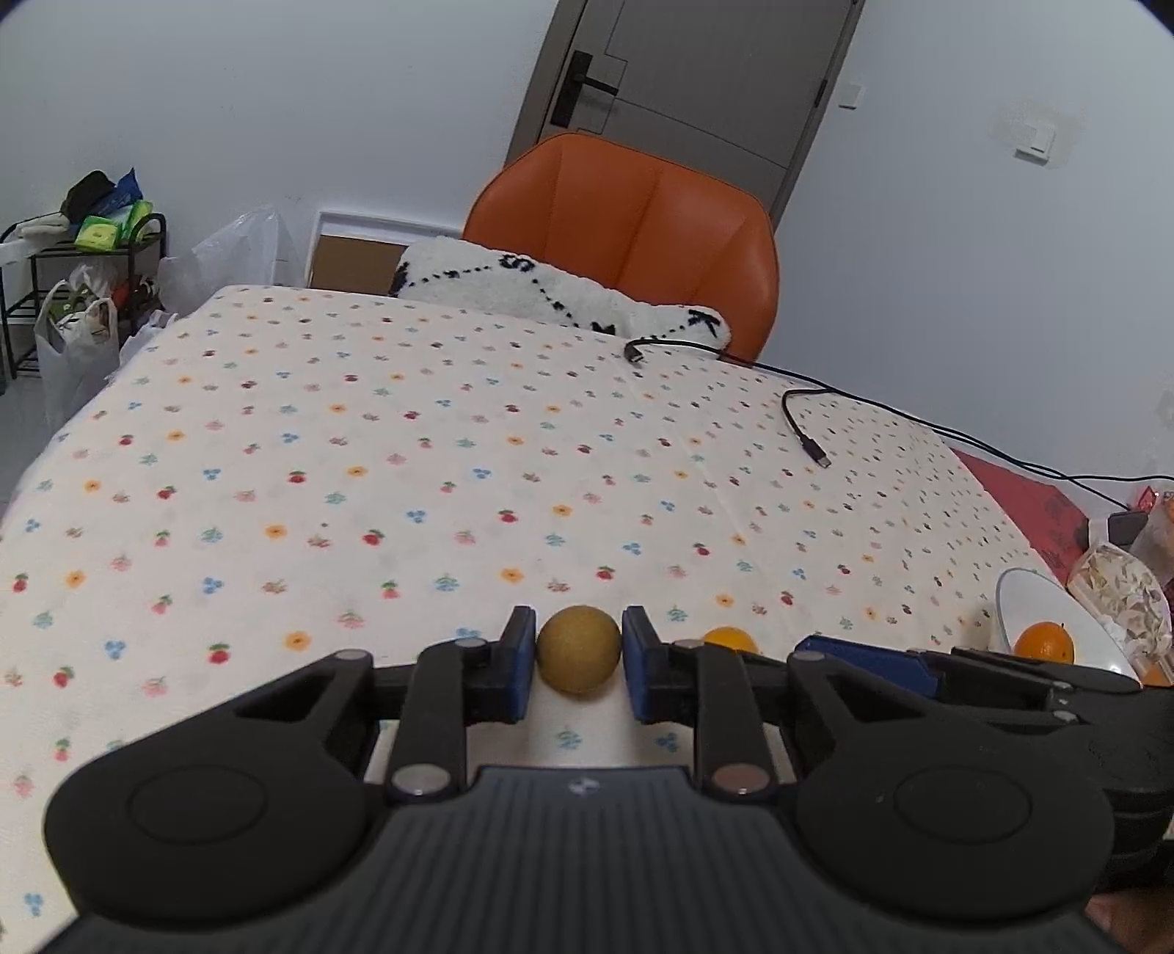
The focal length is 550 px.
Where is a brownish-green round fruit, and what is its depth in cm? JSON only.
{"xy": [580, 637], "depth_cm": 15.7}
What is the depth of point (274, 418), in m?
0.223
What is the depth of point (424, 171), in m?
1.282
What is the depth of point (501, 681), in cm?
10.4
